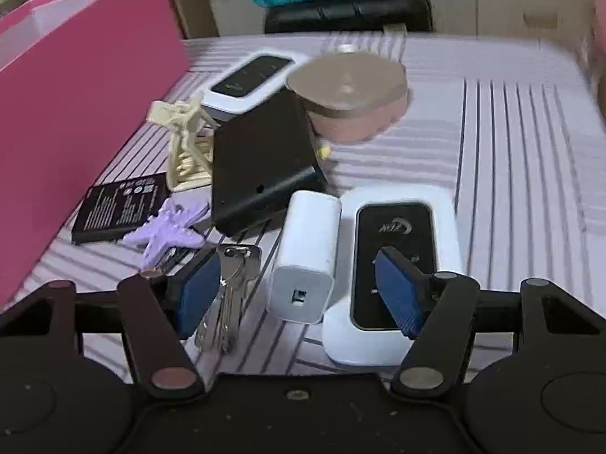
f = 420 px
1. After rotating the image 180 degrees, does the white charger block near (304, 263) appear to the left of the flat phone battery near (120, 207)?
yes
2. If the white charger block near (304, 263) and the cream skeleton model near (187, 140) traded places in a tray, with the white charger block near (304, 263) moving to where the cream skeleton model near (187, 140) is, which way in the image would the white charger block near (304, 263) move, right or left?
left
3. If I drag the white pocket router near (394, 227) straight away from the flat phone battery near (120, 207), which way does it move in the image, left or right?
right
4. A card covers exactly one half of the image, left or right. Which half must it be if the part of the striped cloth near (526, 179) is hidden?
right
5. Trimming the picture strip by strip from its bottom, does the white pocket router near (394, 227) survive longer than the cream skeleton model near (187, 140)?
no
